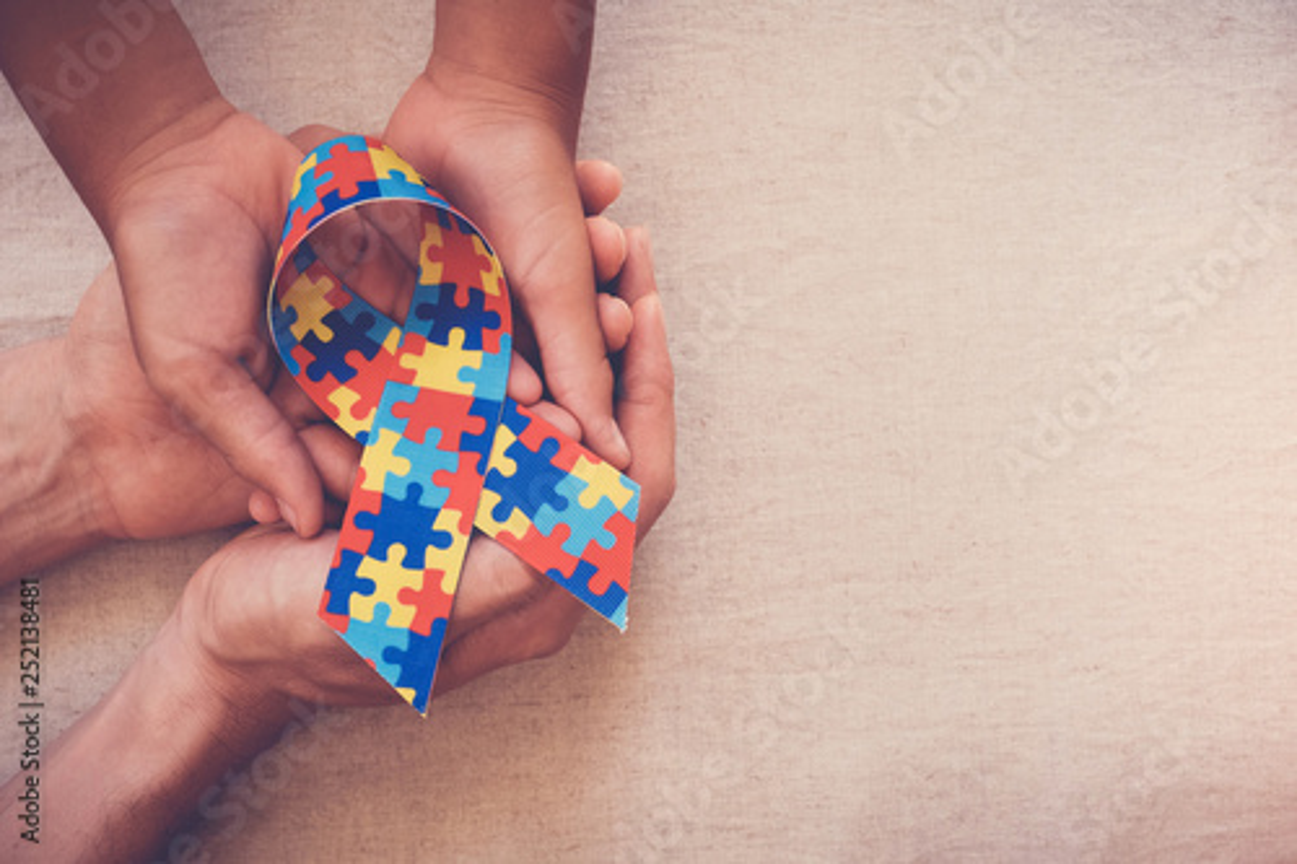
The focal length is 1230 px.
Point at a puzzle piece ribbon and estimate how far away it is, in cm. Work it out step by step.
Location: (434, 426)
Endpoints: (330, 141), (424, 712)
Apparent span = √((424 - 330)² + (712 - 141)²) = 579 px
Physical span ≈ 16.5 cm
Distance = focal length · physical span / apparent span = 1230 · 16.5 / 579 = 35.1 cm
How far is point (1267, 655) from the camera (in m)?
0.40
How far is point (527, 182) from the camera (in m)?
0.36
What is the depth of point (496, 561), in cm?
34.5
